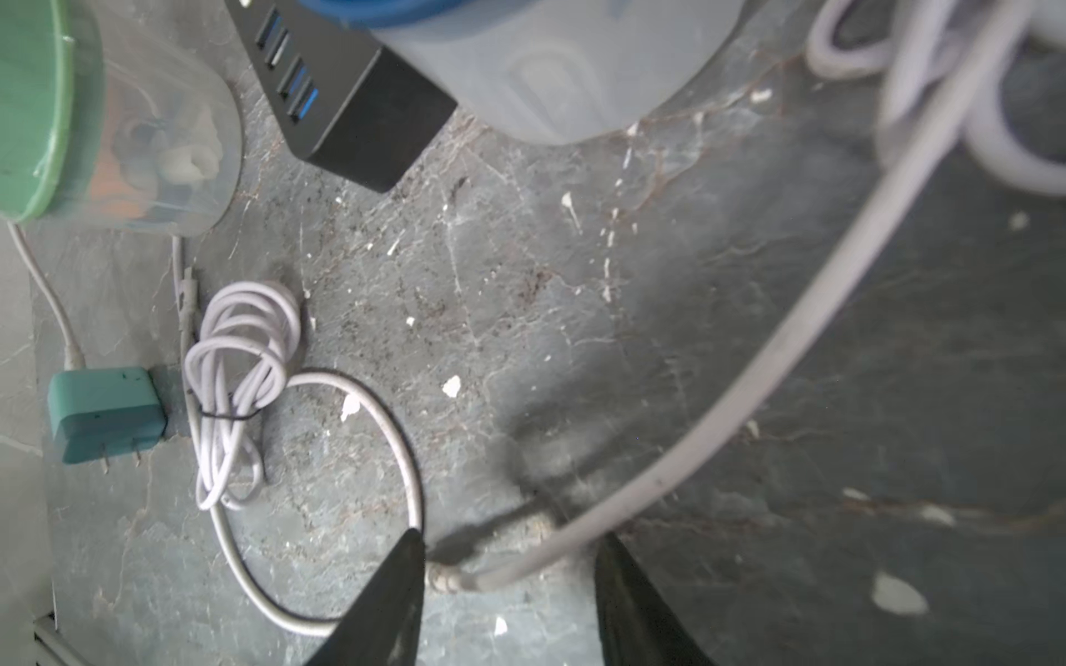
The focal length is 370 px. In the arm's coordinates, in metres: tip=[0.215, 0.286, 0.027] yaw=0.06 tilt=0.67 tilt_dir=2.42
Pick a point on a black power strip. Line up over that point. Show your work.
Black power strip: pixel (361, 112)
Spot straight below the gripper: (543, 519)
Gap right in the image ≈ -0.042 m
Gap up in the image ≈ 0.107 m
Image right, in the arm's axes = (cos(yaw), sin(yaw)) = (cos(0.06), sin(0.06)) = (0.998, 0.060)
Image up, in the arm's axes = (-sin(yaw), cos(yaw)) = (-0.060, 0.998)
Move = gap right · image right + gap up · image up = -0.042 · (0.998, 0.060) + 0.107 · (-0.060, 0.998) = (-0.048, 0.104) m
New position = tip + move = (0.215, 0.286) + (-0.048, 0.104) = (0.167, 0.390) m
Length of the move = √((-0.048)² + 0.104²) = 0.115 m
Lined up before moving (within 0.02 m)? 0.115 ≥ 0.02, so no
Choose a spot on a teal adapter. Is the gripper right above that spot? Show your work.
Teal adapter: pixel (105, 410)
Spot straight below the gripper: (543, 519)
Gap right in the image ≈ -0.254 m
Gap up in the image ≈ 0.007 m
Image right, in the arm's axes = (cos(yaw), sin(yaw)) = (cos(0.06), sin(0.06)) = (0.998, 0.060)
Image up, in the arm's axes = (-sin(yaw), cos(yaw)) = (-0.060, 0.998)
Move = gap right · image right + gap up · image up = -0.254 · (0.998, 0.060) + 0.007 · (-0.060, 0.998) = (-0.254, -0.008) m
New position = tip + move = (0.215, 0.286) + (-0.254, -0.008) = (-0.039, 0.278) m
Length of the move = √((-0.254)² + (-0.008)²) = 0.254 m
Lined up (within 0.02 m)? 0.254 ≥ 0.02, so no
